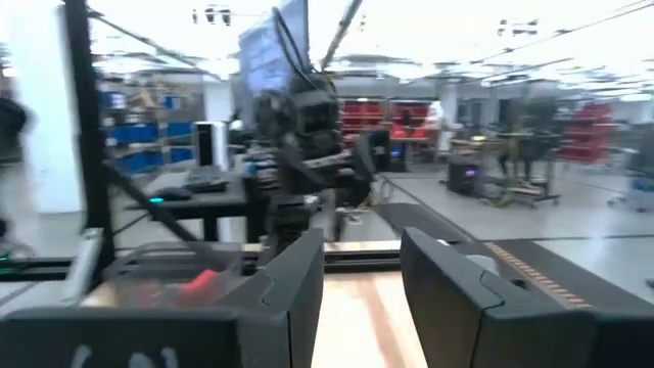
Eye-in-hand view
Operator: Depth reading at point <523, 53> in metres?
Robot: 4.56 metres.
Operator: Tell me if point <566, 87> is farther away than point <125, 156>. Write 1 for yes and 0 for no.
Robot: 1
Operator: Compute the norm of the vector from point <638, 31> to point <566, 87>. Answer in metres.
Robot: 0.98 metres.
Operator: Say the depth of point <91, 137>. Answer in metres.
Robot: 0.61 metres.
